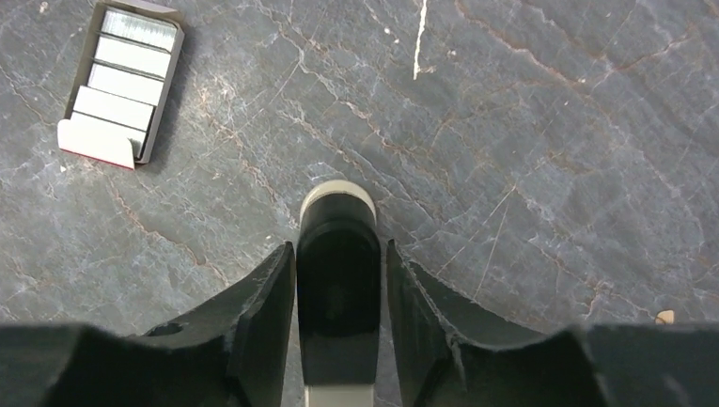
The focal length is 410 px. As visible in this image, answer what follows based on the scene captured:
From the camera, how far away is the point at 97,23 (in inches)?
7.46

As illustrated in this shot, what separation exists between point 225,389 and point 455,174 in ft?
0.552

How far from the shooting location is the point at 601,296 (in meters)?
0.213

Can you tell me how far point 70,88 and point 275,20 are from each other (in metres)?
0.107

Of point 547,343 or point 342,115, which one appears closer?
point 547,343

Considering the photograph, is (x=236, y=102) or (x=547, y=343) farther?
(x=236, y=102)

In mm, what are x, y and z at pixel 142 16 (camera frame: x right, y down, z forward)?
(-106, -91, 194)

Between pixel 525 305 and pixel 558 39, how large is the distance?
13.8 centimetres

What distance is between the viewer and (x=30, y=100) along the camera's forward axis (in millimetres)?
193

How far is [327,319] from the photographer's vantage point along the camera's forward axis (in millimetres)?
142

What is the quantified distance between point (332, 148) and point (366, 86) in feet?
0.117

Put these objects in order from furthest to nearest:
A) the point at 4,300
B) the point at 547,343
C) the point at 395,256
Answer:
1. the point at 4,300
2. the point at 395,256
3. the point at 547,343

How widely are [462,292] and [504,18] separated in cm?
14.1

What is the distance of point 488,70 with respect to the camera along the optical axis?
209mm

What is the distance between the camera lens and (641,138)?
21.4cm

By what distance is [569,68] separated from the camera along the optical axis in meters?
0.212

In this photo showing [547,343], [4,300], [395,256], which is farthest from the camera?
[4,300]

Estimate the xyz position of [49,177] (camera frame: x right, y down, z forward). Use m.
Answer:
(-0.153, -0.013, 0.193)

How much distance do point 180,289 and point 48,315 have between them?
0.066m

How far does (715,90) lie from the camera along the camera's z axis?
217 mm

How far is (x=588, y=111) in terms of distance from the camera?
0.696ft

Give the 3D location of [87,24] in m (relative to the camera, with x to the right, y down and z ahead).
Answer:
(-0.135, -0.088, 0.195)

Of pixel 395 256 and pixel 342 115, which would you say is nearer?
pixel 395 256
